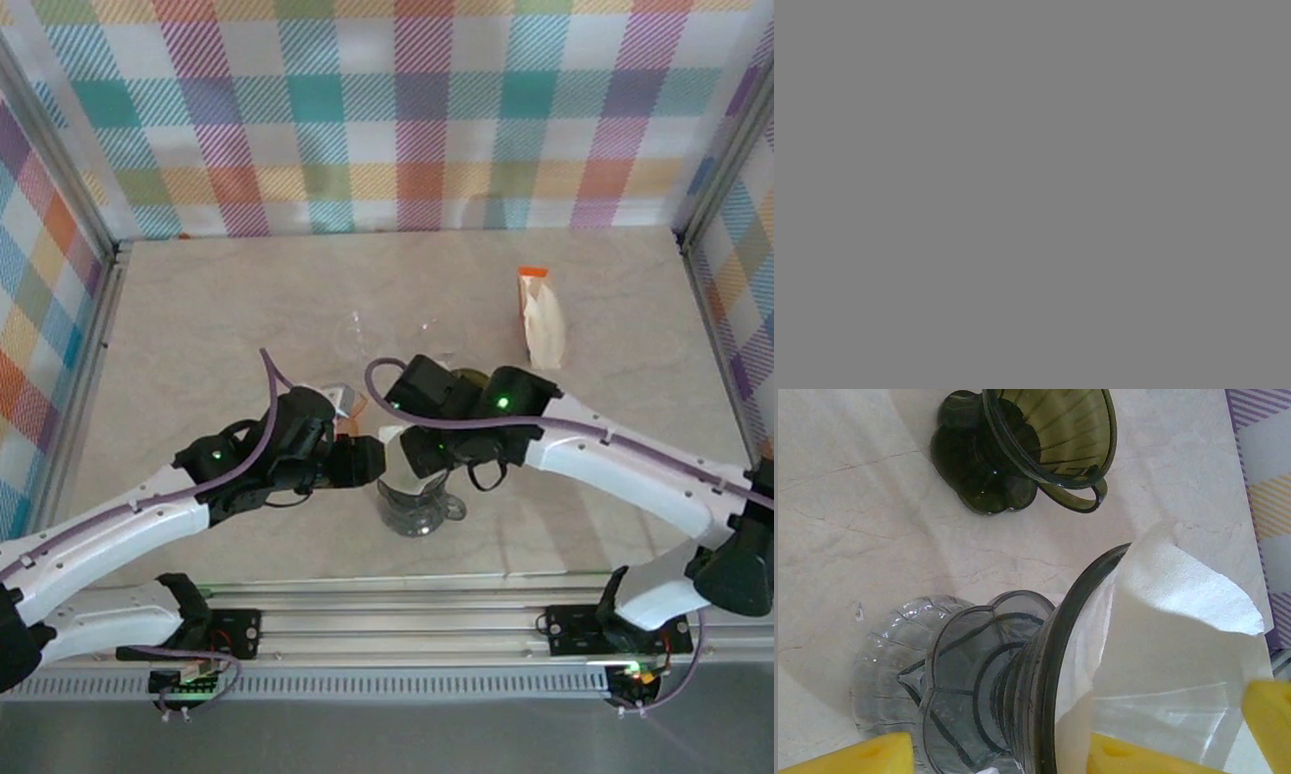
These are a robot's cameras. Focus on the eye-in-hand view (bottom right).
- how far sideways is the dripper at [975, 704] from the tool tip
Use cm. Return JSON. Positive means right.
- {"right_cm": -0.6}
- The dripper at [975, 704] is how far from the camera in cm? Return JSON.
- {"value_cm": 15.3}
